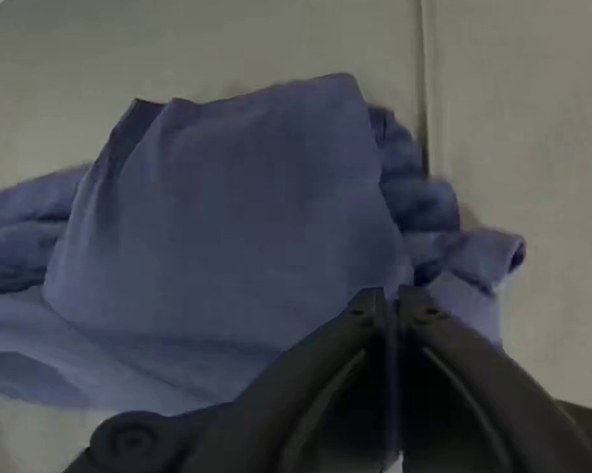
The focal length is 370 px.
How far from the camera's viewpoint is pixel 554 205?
0.162 m

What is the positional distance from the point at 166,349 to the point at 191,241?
0.064 metres

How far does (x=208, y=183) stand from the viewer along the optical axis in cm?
20.8

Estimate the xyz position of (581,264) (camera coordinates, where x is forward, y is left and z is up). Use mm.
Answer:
(152, -144, -24)

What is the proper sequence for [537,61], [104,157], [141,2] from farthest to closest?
[141,2] > [104,157] > [537,61]

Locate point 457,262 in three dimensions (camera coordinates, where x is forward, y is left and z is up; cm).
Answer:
(15.4, -7.1, -1.4)

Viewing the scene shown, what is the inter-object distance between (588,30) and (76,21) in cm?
51.9

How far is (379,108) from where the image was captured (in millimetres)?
197

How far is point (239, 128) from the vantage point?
210 millimetres

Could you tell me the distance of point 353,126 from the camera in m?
0.187

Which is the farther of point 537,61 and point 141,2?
point 141,2

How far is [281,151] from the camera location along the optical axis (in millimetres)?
197

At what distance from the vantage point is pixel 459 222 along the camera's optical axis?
173mm

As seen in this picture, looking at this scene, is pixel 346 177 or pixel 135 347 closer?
pixel 346 177

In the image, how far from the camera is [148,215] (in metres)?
0.219

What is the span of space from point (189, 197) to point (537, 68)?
0.231m

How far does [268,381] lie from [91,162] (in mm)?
257

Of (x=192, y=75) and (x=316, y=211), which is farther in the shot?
(x=192, y=75)

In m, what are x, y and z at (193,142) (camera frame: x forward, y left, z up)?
(0.219, 0.064, 0.054)

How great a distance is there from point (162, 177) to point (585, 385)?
0.263 meters

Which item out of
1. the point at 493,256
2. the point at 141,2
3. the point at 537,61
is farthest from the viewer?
the point at 141,2

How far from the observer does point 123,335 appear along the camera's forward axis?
0.212 m

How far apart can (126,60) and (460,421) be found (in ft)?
1.123
